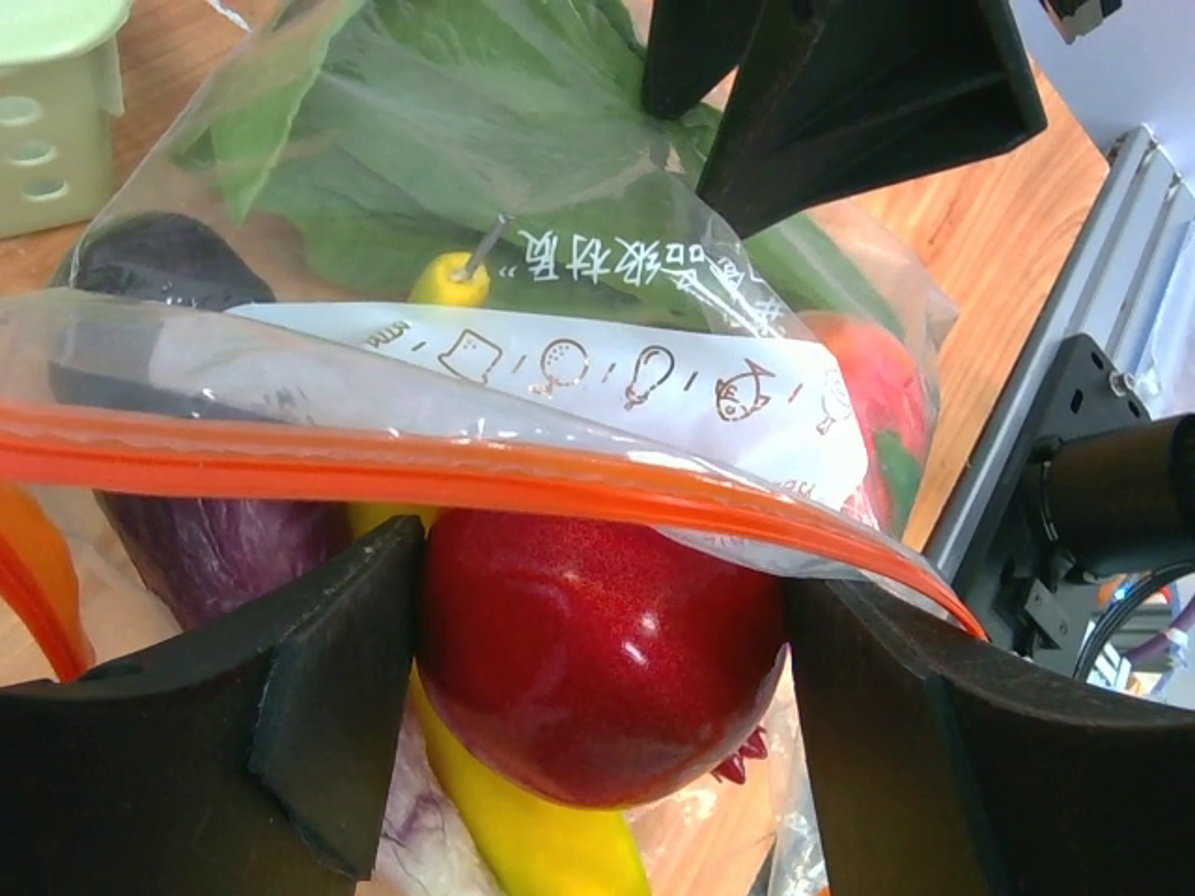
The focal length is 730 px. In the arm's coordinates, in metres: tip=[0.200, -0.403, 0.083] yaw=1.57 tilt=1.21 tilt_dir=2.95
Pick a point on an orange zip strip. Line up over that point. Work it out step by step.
Orange zip strip: at (374, 458)
Spot straight below the gripper: (605, 545)
Error right in the image ≈ -0.053 m
Error up in the image ≈ -0.001 m
Image right, in the arm's axes = (cos(yaw), sin(yaw)) = (cos(1.57), sin(1.57)) = (0.001, 1.000)
Image up, in the arm's axes = (-sin(yaw), cos(yaw)) = (-1.000, 0.001)
Move = error right · image right + error up · image up = -0.053 · (0.001, 1.000) + (-0.001) · (-1.000, 0.001) = (0.001, -0.053) m
Goal = tip + move = (0.200, -0.403) + (0.001, -0.053) = (0.201, -0.456) m
Distance to move = √(0.001² + (-0.053)²) = 0.053 m
Lined up already (within 0.02 m)? 0.053 ≥ 0.02, so no
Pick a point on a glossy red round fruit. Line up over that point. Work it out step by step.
Glossy red round fruit: at (598, 644)
Spot straight below the gripper: (605, 545)
Error right in the image ≈ -0.016 m
Error up in the image ≈ -0.021 m
Image right, in the arm's axes = (cos(yaw), sin(yaw)) = (cos(1.57), sin(1.57)) = (0.001, 1.000)
Image up, in the arm's axes = (-sin(yaw), cos(yaw)) = (-1.000, 0.001)
Move = error right · image right + error up · image up = -0.016 · (0.001, 1.000) + (-0.021) · (-1.000, 0.001) = (0.021, -0.016) m
Goal = tip + move = (0.200, -0.403) + (0.021, -0.016) = (0.221, -0.419) m
Distance to move = √(0.021² + (-0.016)²) = 0.026 m
Lined up already (within 0.02 m)? 0.026 ≥ 0.02, so no
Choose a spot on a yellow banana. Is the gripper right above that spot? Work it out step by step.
Yellow banana: at (505, 822)
Spot straight below the gripper: (605, 545)
Error right in the image ≈ -0.012 m
Error up in the image ≈ -0.055 m
Image right, in the arm's axes = (cos(yaw), sin(yaw)) = (cos(1.57), sin(1.57)) = (0.001, 1.000)
Image up, in the arm's axes = (-sin(yaw), cos(yaw)) = (-1.000, 0.001)
Move = error right · image right + error up · image up = -0.012 · (0.001, 1.000) + (-0.055) · (-1.000, 0.001) = (0.055, -0.012) m
Goal = tip + move = (0.200, -0.403) + (0.055, -0.012) = (0.255, -0.415) m
Distance to move = √(0.055² + (-0.012)²) = 0.056 m
Lined up (within 0.02 m)? 0.056 ≥ 0.02, so no
